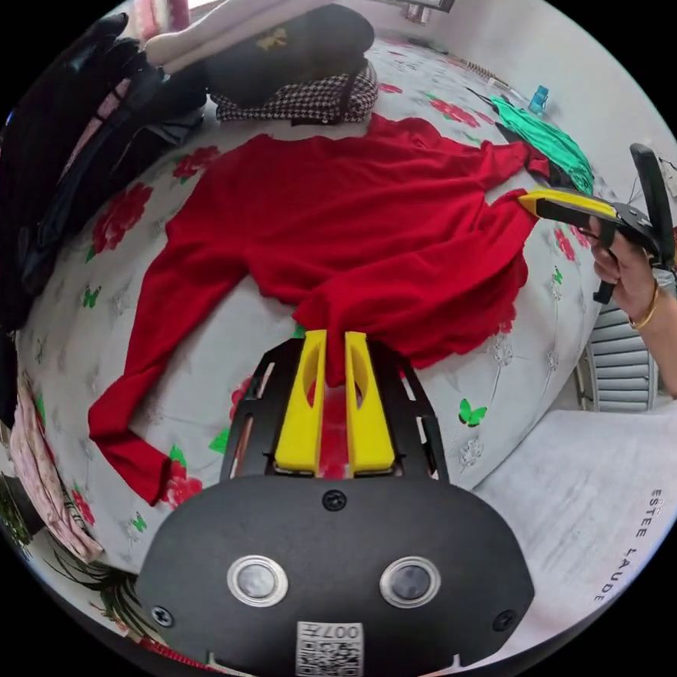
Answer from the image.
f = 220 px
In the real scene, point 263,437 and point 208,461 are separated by 0.209 m, point to point.
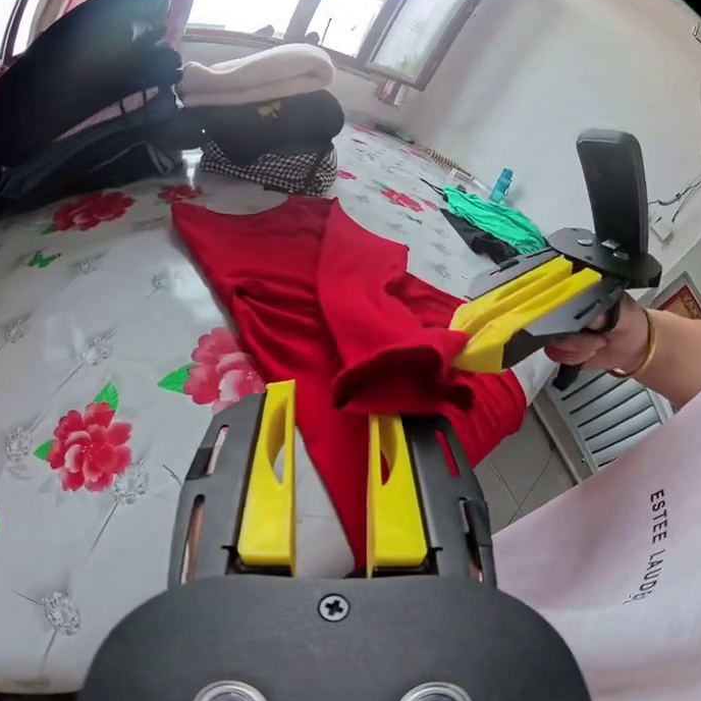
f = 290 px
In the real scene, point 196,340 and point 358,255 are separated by 0.303 m, point to point.
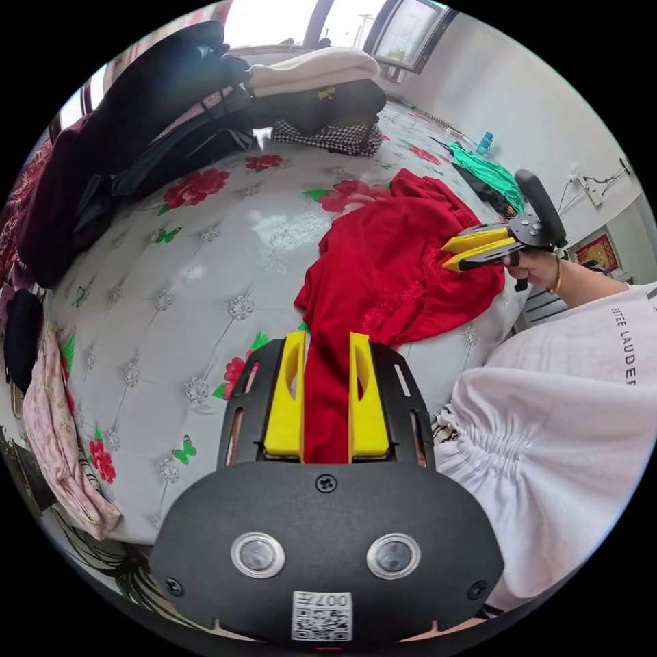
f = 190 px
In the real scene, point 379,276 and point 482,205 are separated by 0.676 m, point to point.
